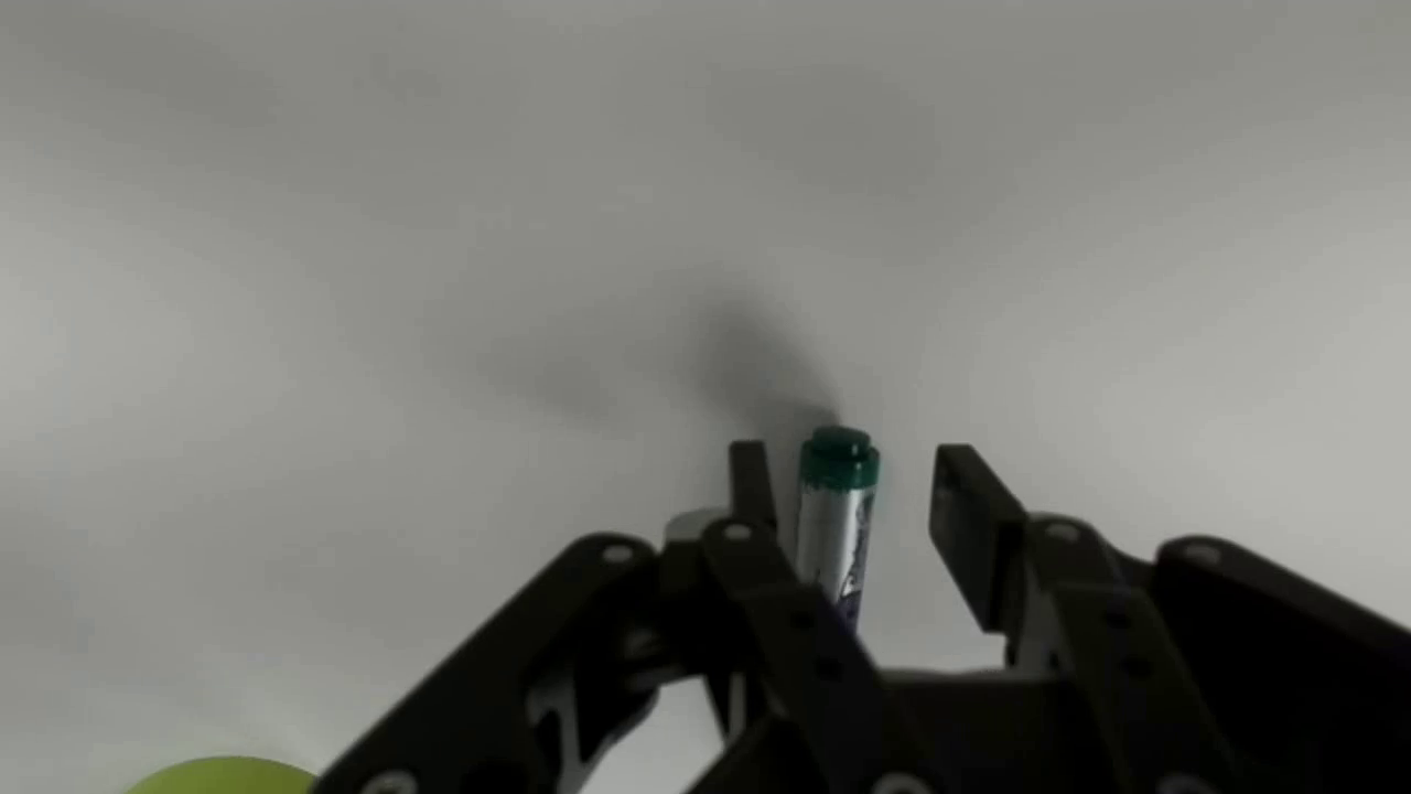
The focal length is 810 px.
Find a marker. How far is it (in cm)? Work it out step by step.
Location: (836, 518)
Opposite edges: (797, 521), (869, 528)
Size in the image = √((869 − 797)² + (528 − 521)²) = 72 px
Physical size ≈ 1.7 cm
Distance = focal length × physical size / size in the image = 810 × 1.7 / 72 = 19.1 cm
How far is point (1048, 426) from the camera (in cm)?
21.1
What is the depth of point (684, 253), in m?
0.194
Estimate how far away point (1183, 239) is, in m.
0.200
